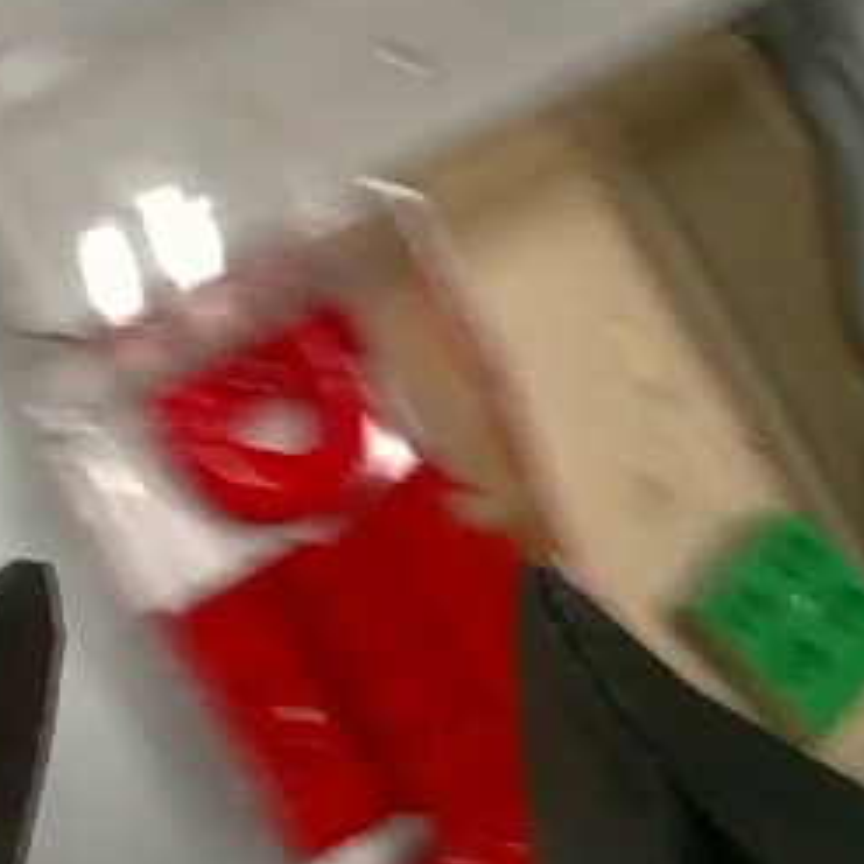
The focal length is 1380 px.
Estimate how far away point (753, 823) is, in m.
0.081
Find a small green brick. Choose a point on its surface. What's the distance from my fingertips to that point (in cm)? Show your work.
Where the fingertips would meet: pixel (282, 600), depth ≈ 14.9 cm
Small green brick: pixel (785, 610), depth ≈ 29.4 cm
Forward = object depth − fingertip depth = 29.4 − 14.9 = 14.5 cm
Right of the fingertips ≈ 10.2 cm
Down from the fingertips ≈ 1.8 cm
Distance = √(forward² + right² + down²) = √(14.5² + 10.2² + 1.8²) = 17.8 cm
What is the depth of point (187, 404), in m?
0.283
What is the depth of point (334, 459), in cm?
29.1
